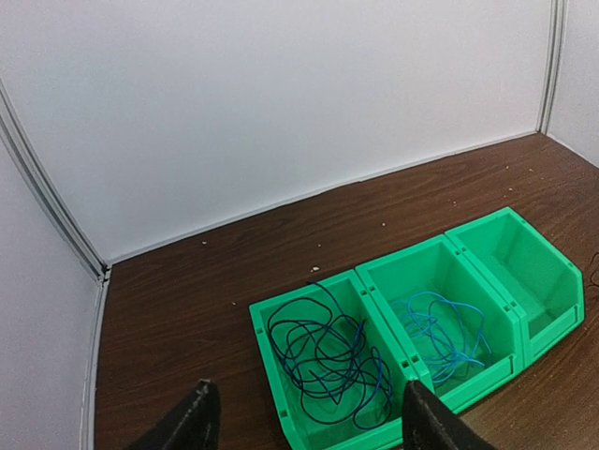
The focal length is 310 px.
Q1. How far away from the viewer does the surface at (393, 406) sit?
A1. Around 28.4 centimeters

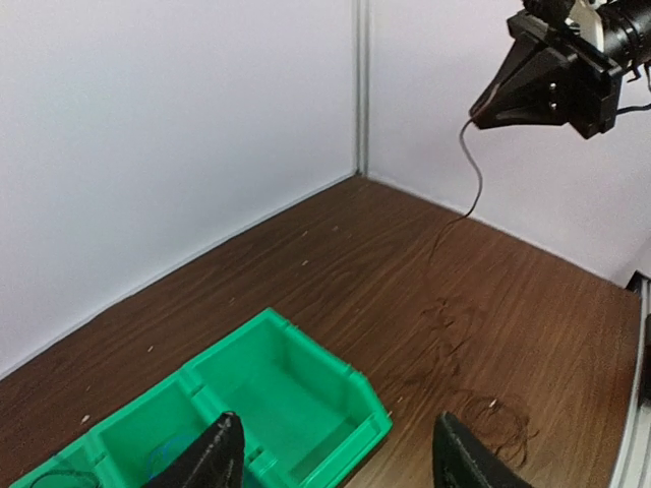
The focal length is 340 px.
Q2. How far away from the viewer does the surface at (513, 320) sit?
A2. Around 44.9 centimeters

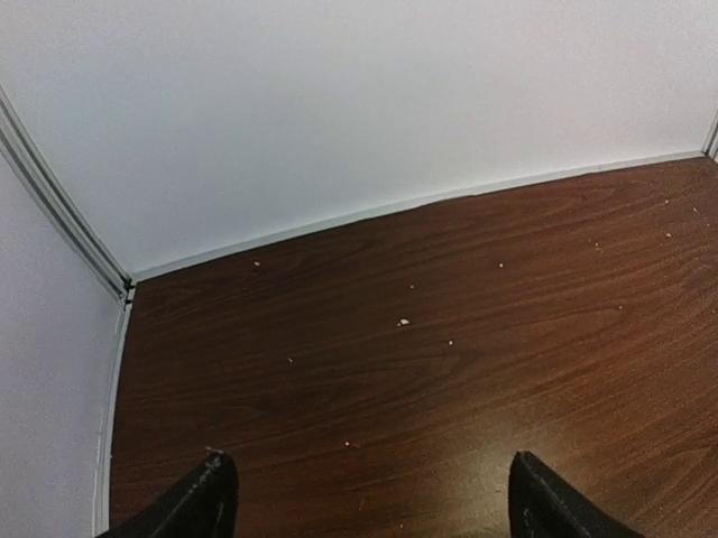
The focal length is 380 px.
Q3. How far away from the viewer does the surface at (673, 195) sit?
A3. Around 47.7 centimeters

